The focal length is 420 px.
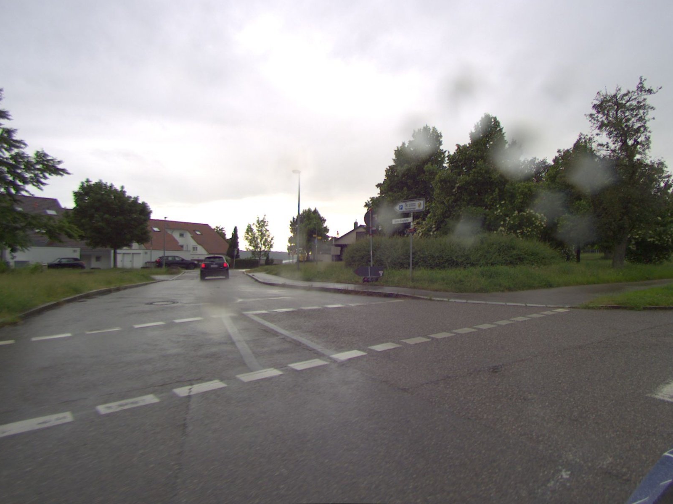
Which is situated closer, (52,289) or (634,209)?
(52,289)

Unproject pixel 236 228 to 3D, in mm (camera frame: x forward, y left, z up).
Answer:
(58094, 13813, 3181)

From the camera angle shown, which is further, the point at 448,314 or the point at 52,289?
the point at 52,289

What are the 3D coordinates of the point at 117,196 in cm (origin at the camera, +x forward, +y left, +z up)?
(3480, 1809, 445)

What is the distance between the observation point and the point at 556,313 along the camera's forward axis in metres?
9.33

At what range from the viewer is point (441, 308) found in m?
9.85

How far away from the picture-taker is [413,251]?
719 inches

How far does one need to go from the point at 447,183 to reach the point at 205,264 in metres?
15.4

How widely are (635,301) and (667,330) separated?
3.40 m

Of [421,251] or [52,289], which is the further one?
[421,251]

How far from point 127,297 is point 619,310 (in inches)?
480

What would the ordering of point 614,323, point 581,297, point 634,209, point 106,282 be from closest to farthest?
point 614,323 → point 581,297 → point 106,282 → point 634,209

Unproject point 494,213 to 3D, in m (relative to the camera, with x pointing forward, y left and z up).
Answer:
(23.19, -8.83, 2.05)

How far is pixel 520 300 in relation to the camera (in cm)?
1123

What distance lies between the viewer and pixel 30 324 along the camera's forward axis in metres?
8.26

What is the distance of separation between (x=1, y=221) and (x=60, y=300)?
35.1ft

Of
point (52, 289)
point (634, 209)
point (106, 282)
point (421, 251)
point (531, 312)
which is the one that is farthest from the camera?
point (634, 209)

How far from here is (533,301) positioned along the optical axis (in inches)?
441

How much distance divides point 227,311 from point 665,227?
2731 cm

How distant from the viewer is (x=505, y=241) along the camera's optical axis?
729 inches

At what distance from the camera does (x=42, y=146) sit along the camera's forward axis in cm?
1800

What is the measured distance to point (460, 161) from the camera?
26111 millimetres

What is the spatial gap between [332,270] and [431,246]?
15.0 feet
